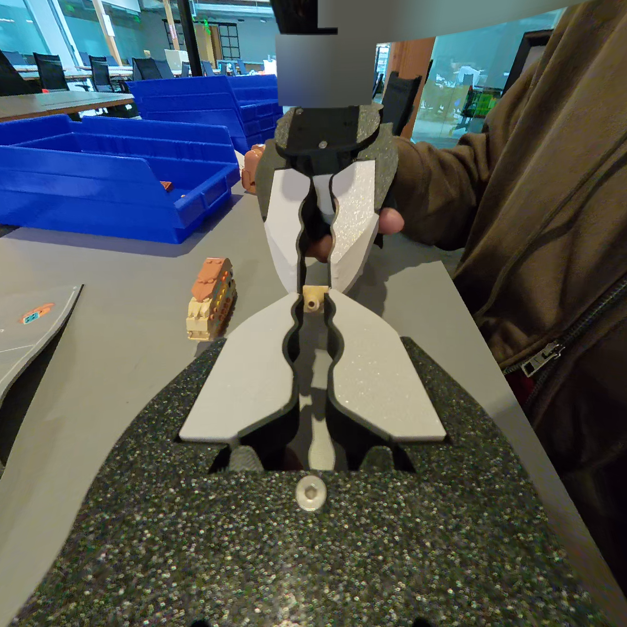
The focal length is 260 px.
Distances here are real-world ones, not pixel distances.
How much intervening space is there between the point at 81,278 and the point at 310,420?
29.1 cm

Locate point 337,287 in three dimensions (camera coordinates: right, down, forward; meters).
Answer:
(0.013, -0.014, 0.147)

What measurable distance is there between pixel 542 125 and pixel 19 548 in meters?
0.47

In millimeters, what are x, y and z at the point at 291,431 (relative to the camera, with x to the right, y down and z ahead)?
(-6, 34, 76)

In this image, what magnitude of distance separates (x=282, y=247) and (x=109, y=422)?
0.16m

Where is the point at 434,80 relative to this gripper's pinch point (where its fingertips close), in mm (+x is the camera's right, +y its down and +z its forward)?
(1965, -3779, 4139)

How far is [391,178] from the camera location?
0.16 metres

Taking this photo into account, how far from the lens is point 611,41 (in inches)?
6.93

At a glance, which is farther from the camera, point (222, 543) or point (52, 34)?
point (52, 34)

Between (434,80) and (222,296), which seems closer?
(222,296)

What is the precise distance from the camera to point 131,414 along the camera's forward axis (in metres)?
0.18

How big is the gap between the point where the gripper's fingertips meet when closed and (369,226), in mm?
52

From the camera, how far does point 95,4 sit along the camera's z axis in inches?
180.76

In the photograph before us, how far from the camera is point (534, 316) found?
7.87 inches

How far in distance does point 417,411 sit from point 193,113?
0.77m

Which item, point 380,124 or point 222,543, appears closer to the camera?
point 222,543

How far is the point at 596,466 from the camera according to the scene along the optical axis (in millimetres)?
153

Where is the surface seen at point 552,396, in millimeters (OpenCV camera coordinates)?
(163, 56, 179)

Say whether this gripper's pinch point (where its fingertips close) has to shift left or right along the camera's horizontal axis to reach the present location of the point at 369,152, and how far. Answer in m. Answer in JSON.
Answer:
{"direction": "right", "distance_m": 0.037}

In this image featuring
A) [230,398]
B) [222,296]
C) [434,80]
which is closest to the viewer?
[230,398]

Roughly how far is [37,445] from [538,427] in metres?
0.33

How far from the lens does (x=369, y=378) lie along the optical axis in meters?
0.08

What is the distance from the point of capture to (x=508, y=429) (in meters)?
0.18

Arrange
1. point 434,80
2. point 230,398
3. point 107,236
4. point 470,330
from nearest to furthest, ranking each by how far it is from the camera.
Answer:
point 230,398, point 470,330, point 107,236, point 434,80

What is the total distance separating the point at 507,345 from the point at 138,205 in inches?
15.97

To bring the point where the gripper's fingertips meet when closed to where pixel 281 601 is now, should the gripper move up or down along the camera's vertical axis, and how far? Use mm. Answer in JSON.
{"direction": "down", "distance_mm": 51}

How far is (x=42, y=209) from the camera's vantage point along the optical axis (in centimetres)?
33.1
